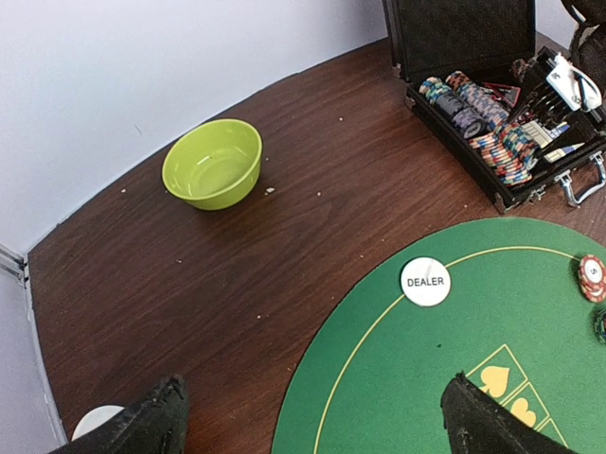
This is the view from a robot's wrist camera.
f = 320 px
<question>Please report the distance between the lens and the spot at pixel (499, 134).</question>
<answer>320 mm</answer>
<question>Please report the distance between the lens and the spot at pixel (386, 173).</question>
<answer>346 mm</answer>
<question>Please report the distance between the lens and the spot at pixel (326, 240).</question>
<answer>314 mm</answer>
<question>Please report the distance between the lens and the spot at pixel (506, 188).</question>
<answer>285 mm</answer>
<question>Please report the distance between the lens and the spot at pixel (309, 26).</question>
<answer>414 mm</answer>
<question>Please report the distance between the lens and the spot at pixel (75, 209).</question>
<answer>381 mm</answer>
